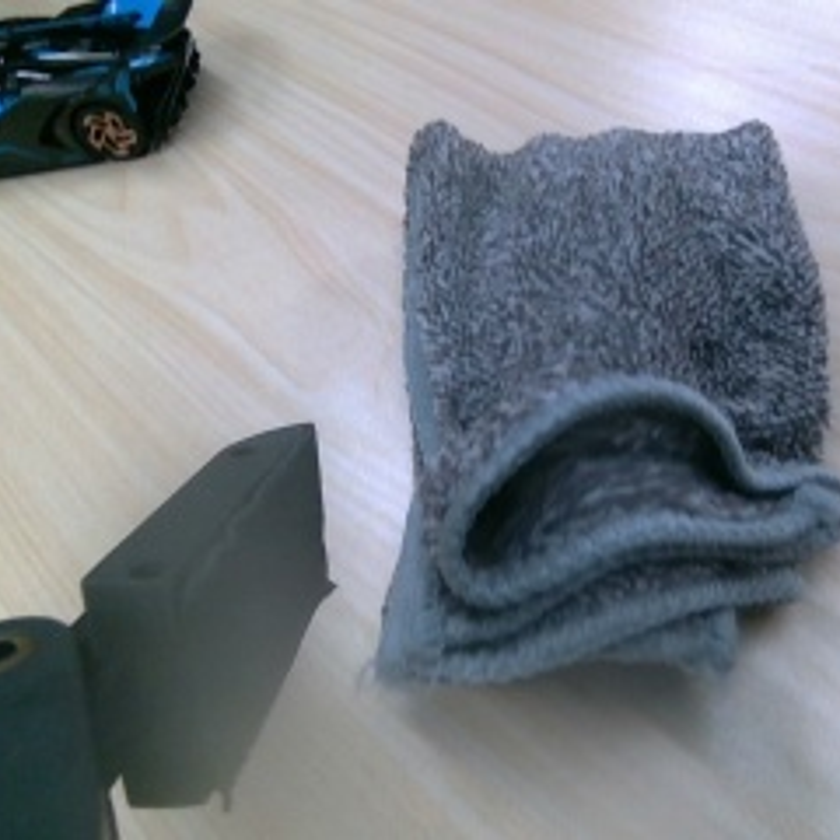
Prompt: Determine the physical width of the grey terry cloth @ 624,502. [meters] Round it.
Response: 0.09 m

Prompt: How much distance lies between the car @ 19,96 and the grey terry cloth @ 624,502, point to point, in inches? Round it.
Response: 10 in

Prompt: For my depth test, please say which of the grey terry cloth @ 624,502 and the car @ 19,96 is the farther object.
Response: the car

